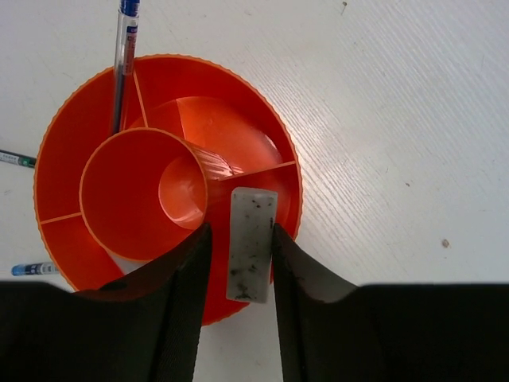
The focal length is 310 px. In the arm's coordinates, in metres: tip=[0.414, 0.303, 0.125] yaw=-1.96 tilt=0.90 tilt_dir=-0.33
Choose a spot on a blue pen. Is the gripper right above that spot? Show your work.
Blue pen: pixel (124, 32)
Spot straight below the gripper: (241, 230)
Error right in the picture ≈ -0.054 m
Error up in the picture ≈ 0.093 m
Picture right, in the arm's axes = (cos(yaw), sin(yaw)) = (cos(-1.96), sin(-1.96)) = (-0.379, -0.925)
Picture up, in the arm's axes = (-sin(yaw), cos(yaw)) = (0.925, -0.379)
Move = error right * picture right + error up * picture up = -0.054 * (-0.379, -0.925) + 0.093 * (0.925, -0.379) = (0.106, 0.015) m
Goal = tip + move = (0.414, 0.303) + (0.106, 0.015) = (0.520, 0.318) m
Distance to move = sqrt(0.106^2 + 0.015^2) = 0.107 m
Lined up (within 0.02 m)? 0.107 >= 0.02, so no
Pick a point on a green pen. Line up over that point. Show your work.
Green pen: pixel (8, 157)
Spot straight below the gripper: (241, 230)
Error right in the picture ≈ -0.216 m
Error up in the picture ≈ 0.051 m
Picture right, in the arm's axes = (cos(yaw), sin(yaw)) = (cos(-1.96), sin(-1.96)) = (-0.379, -0.925)
Picture up, in the arm's axes = (-sin(yaw), cos(yaw)) = (0.925, -0.379)
Move = error right * picture right + error up * picture up = -0.216 * (-0.379, -0.925) + 0.051 * (0.925, -0.379) = (0.129, 0.180) m
Goal = tip + move = (0.414, 0.303) + (0.129, 0.180) = (0.543, 0.483) m
Distance to move = sqrt(0.129^2 + 0.180^2) = 0.221 m
Lined up to begin with (within 0.02 m)? 0.221 >= 0.02, so no
